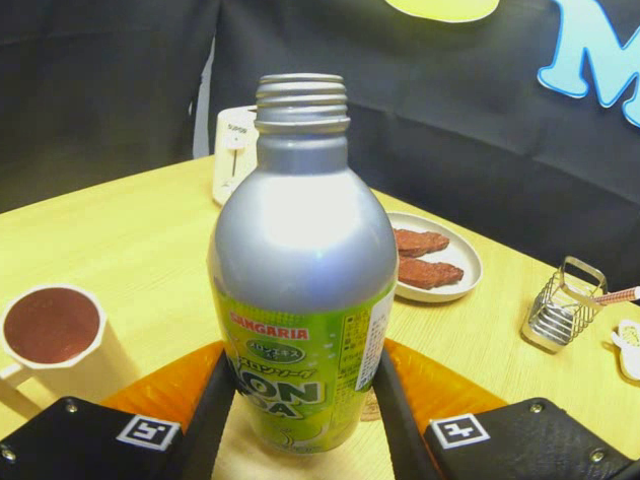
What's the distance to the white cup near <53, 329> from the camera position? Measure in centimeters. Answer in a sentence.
Seen from the camera, the white cup near <53, 329> lies at a depth of 19.8 centimeters.
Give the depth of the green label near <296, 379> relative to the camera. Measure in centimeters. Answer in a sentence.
The green label near <296, 379> lies at roughly 10.2 centimeters from the camera.
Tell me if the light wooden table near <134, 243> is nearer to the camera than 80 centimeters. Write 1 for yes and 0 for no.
1
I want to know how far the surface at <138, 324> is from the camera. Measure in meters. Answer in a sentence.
The surface at <138, 324> appears at a camera distance of 0.295 meters.
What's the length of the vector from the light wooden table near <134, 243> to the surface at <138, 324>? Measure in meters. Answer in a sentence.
Between the light wooden table near <134, 243> and the surface at <138, 324>, the distance is 0.170 meters.
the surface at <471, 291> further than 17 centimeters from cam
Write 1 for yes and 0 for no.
1
